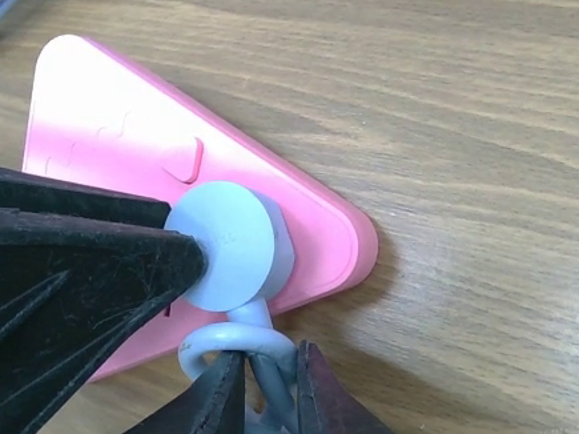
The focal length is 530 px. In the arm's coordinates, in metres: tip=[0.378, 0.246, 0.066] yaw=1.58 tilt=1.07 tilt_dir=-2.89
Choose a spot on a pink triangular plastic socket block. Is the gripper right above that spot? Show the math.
Pink triangular plastic socket block: pixel (111, 127)
Spot straight below the gripper: (271, 358)
Gap right in the image ≈ -0.055 m
Gap up in the image ≈ 0.078 m
Image right, in the arm's axes = (cos(yaw), sin(yaw)) = (cos(1.58), sin(1.58)) = (-0.009, 1.000)
Image up, in the arm's axes = (-sin(yaw), cos(yaw)) = (-1.000, -0.009)
Move = gap right × image right + gap up × image up = -0.055 × (-0.009, 1.000) + 0.078 × (-1.000, -0.009) = (-0.078, -0.056) m
Target = tip + move = (0.378, 0.246) + (-0.078, -0.056) = (0.300, 0.190) m
Length of the move = √((-0.078)² + (-0.056)²) = 0.096 m
Lined up (within 0.02 m)? 0.096 ≥ 0.02, so no
